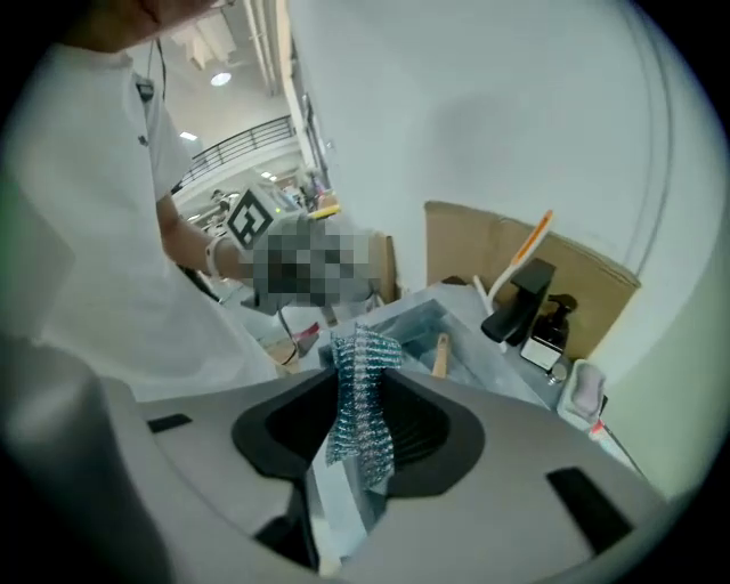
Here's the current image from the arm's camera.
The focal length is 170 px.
Say which is more distant from the camera: the spot at pixel (x=382, y=363) or the spot at pixel (x=398, y=301).
a. the spot at pixel (x=382, y=363)
b. the spot at pixel (x=398, y=301)

b. the spot at pixel (x=398, y=301)

Compared to the spot at pixel (x=441, y=341), how much farther from the lens is the spot at pixel (x=237, y=163)?
a. 369.4 cm
b. 103.2 cm
c. 195.2 cm

a. 369.4 cm

depth of the spot at pixel (x=451, y=387)
a. 27.0 cm
b. 52.3 cm
c. 13.9 cm
d. 7.2 cm

d. 7.2 cm

Depth reading at the spot at pixel (x=468, y=274)?
a. 92.6 cm
b. 47.5 cm

b. 47.5 cm

Looking at this photo, what's the depth of the spot at pixel (x=288, y=139)?
a. 191.9 cm
b. 417.1 cm

b. 417.1 cm

